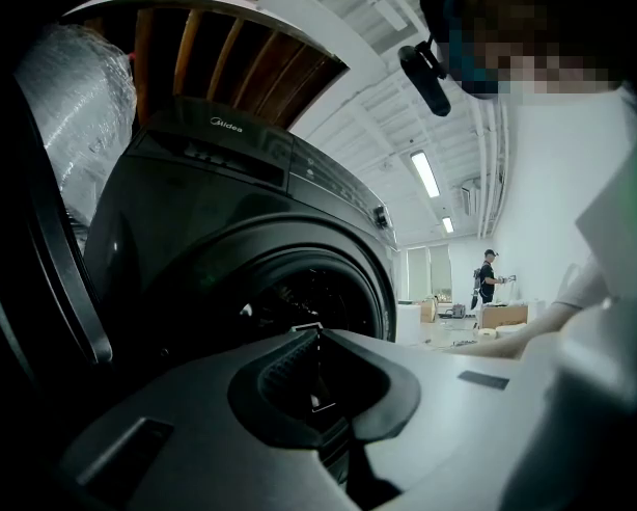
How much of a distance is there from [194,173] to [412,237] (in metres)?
6.207

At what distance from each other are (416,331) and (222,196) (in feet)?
12.126

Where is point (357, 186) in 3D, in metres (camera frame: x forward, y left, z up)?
(0.321, -0.085, 0.151)

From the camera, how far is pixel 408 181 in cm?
230.2

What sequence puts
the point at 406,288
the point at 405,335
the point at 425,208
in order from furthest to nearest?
the point at 406,288 → the point at 425,208 → the point at 405,335

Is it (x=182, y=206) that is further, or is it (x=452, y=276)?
(x=452, y=276)

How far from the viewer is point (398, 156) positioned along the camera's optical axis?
1834mm

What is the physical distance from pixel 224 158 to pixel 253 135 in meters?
0.062

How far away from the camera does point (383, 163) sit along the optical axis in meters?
2.256

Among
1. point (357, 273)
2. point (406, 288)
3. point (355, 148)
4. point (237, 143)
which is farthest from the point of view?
point (406, 288)

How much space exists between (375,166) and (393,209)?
1544mm

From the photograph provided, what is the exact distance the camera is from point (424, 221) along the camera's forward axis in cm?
390.2

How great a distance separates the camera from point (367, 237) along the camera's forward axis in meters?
0.308

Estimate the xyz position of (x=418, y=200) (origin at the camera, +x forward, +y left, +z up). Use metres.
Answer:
(3.049, -2.227, 1.209)

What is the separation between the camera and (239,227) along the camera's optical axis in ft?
0.498

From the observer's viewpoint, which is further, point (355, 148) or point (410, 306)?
point (410, 306)

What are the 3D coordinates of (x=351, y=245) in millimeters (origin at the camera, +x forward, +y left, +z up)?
(280, -59, 18)

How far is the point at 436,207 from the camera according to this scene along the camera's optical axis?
3.150 meters

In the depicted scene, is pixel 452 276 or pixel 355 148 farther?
pixel 452 276

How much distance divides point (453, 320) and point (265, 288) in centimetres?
587.8

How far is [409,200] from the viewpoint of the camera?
3.121 metres

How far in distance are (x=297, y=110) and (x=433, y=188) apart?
2.328 m

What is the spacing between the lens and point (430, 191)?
224.3 cm
